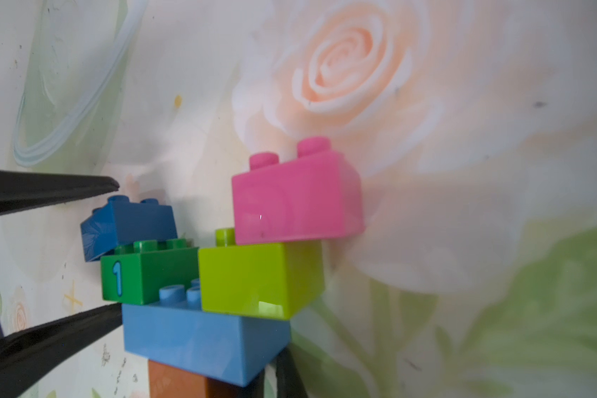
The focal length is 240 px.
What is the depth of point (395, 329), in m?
0.08
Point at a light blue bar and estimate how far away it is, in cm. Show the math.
Pixel: (205, 342)
Edges: (196, 373), (208, 312)
Size in pixels = √((208 − 196)² + (373 − 312)²) = 62 px
Actual size ≈ 2.1 cm
Distance from the camera = focal length × actual size ÷ size in pixels = 240 × 2.1 ÷ 62 = 8.1 cm
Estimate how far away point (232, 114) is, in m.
0.11
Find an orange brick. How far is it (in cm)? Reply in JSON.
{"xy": [179, 393], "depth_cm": 8.6}
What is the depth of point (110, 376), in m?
0.17
